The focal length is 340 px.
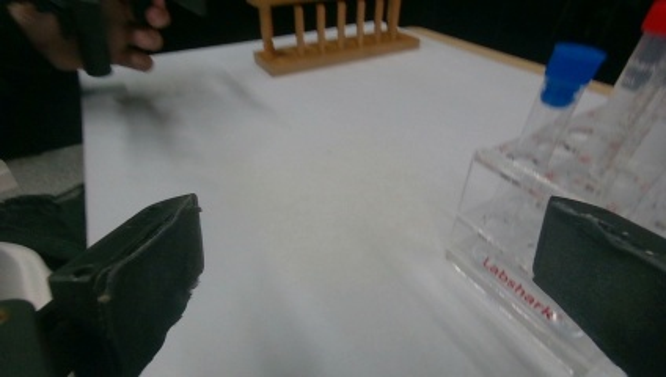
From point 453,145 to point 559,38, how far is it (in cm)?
137.7

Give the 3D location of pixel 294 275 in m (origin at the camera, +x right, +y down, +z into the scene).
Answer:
(-0.021, 0.048, 0.189)

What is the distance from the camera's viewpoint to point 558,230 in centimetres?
8.0

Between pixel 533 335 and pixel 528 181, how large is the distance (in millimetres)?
76

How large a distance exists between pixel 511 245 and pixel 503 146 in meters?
0.05

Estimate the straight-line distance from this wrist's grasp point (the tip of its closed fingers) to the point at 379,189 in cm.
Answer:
13.9

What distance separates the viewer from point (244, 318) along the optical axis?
6.66 inches

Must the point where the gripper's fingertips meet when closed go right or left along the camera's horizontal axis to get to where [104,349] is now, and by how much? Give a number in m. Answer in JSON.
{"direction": "left", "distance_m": 0.047}

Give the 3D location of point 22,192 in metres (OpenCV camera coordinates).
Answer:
(-1.169, 0.012, 1.280)

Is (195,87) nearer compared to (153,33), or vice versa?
(153,33)

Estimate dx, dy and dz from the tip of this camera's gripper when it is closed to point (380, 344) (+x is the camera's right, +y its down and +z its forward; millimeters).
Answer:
(14, 64, 45)

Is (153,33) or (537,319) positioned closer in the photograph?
(537,319)

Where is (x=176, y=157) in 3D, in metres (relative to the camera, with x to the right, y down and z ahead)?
(-0.130, -0.026, 0.285)

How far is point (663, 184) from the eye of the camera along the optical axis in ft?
0.45

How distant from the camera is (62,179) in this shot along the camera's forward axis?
1336mm

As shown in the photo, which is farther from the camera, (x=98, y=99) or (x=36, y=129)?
(x=36, y=129)

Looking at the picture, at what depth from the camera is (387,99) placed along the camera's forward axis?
14.59 inches

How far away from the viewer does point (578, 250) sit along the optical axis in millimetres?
75

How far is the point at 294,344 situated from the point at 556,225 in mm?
123

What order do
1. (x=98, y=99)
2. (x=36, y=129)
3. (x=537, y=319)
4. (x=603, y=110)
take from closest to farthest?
(x=537, y=319) < (x=603, y=110) < (x=98, y=99) < (x=36, y=129)

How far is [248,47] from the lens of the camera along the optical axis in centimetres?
52.5

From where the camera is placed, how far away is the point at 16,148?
1.22 m

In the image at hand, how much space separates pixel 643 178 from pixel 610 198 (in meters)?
0.03

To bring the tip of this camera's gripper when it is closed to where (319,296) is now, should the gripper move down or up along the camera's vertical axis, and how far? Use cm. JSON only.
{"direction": "down", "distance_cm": 4.8}

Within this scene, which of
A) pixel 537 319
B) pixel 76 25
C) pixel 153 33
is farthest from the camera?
pixel 153 33

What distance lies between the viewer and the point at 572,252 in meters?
0.08

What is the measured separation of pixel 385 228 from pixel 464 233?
0.168 ft
